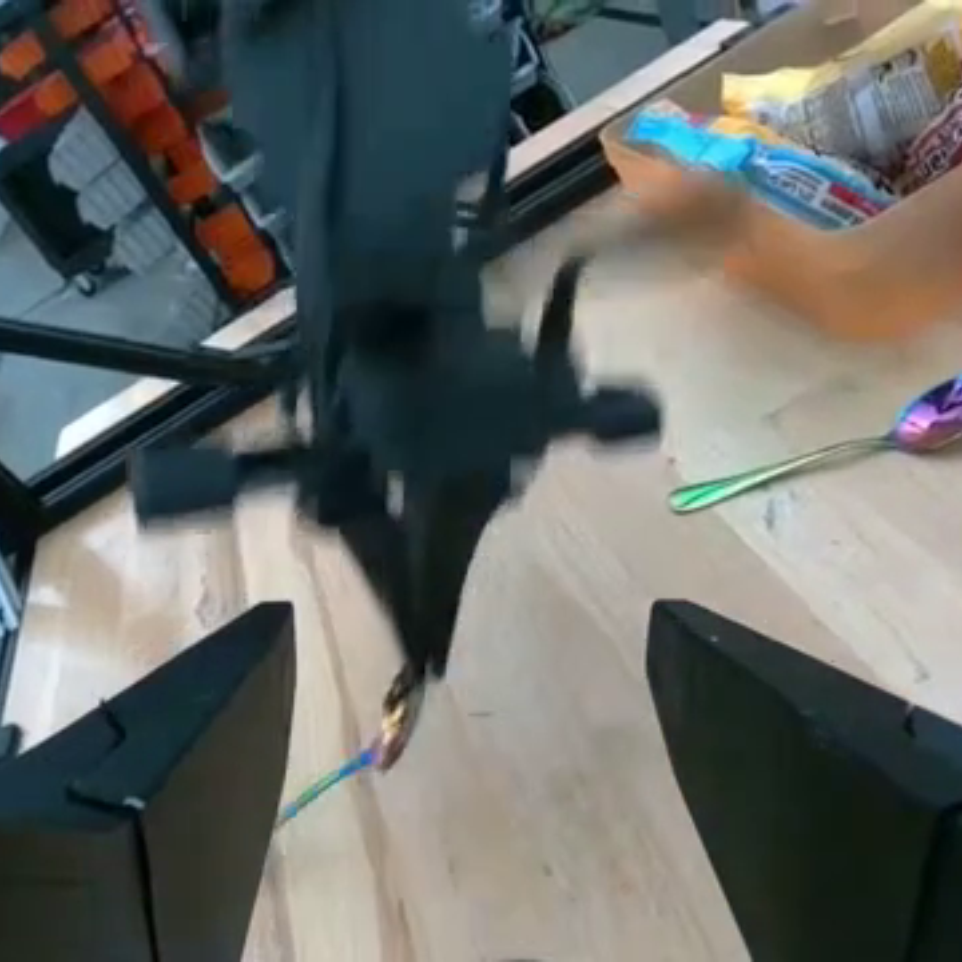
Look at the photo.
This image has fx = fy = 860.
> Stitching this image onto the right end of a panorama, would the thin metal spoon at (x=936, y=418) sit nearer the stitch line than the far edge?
no
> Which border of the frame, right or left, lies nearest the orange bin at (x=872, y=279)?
right
